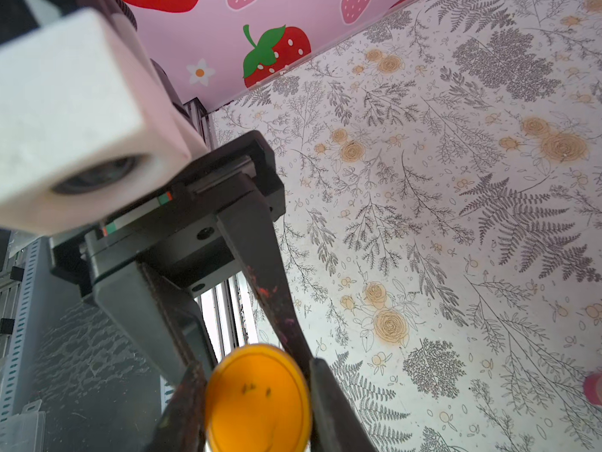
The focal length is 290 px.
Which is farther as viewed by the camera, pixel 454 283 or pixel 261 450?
pixel 454 283

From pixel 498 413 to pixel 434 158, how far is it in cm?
30.4

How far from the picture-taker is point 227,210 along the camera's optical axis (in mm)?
105

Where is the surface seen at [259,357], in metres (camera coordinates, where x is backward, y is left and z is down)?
(-0.087, 0.013, 0.037)

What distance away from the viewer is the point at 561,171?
0.42m

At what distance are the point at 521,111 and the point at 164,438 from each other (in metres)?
0.56

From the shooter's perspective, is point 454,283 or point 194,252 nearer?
point 194,252

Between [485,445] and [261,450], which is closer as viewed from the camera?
[261,450]

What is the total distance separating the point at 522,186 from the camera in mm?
427

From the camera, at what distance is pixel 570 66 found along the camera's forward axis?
0.47 metres

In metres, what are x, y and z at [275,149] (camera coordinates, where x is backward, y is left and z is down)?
(-0.549, 0.053, -0.139)

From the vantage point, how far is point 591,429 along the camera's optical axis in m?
0.33

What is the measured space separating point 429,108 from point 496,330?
0.32 metres

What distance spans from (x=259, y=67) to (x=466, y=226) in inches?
20.52

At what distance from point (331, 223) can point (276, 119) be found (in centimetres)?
24.3

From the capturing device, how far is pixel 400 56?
0.56 metres

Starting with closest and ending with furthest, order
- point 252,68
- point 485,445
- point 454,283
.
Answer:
point 485,445 < point 454,283 < point 252,68

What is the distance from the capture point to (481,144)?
1.509 ft

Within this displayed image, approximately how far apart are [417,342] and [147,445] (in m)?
0.38

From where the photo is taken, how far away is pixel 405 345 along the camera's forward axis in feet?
1.27

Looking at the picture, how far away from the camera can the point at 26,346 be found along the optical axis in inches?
20.29

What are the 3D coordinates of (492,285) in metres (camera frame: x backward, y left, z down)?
(-0.393, -0.225, 0.066)

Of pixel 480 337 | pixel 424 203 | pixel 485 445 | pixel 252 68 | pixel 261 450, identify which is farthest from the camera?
pixel 252 68
